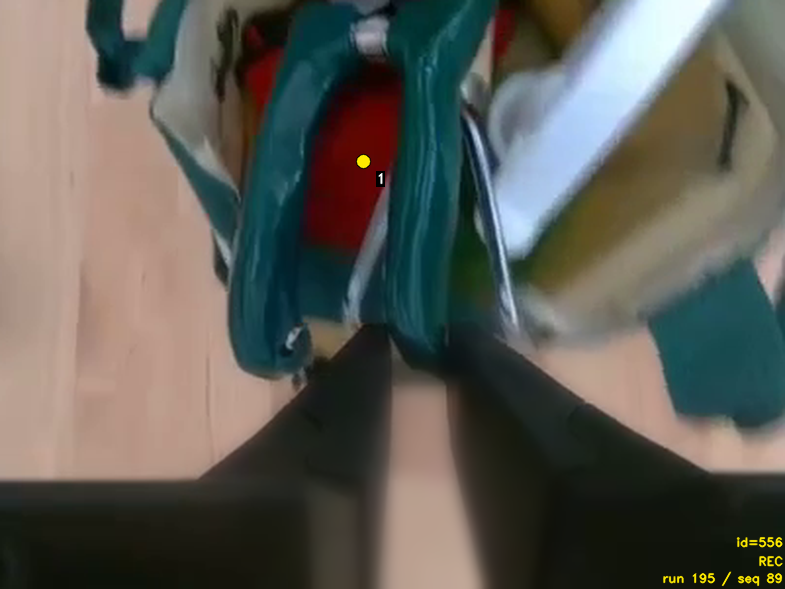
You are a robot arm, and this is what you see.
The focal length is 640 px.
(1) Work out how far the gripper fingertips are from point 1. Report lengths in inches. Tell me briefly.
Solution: Around 1.6 inches, I'd say.
